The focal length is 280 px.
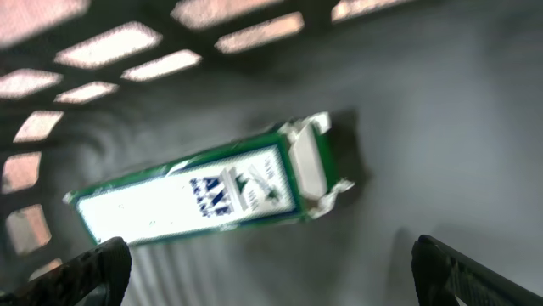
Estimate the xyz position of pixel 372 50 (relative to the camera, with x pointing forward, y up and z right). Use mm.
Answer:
(132, 50, 48)

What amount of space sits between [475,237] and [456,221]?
13 millimetres

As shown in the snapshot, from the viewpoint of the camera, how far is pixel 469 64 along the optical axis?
0.410 ft

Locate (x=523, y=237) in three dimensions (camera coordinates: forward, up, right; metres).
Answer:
(0.134, -0.041, 0.124)

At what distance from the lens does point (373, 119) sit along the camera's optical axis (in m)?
0.138

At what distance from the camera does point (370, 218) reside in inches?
5.85

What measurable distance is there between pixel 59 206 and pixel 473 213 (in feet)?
0.849

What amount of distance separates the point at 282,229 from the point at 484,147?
0.111m

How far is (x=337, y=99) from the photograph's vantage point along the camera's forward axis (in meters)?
0.140

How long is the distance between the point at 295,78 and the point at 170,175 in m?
0.079

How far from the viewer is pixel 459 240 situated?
5.54 inches

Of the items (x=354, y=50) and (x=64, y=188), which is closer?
(x=354, y=50)

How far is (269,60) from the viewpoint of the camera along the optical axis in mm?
143

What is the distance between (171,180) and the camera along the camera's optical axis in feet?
0.439

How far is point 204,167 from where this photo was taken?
0.421ft

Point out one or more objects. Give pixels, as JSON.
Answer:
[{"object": "green-and-white carton", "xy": [204, 192]}]

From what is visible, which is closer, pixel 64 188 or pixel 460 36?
pixel 460 36
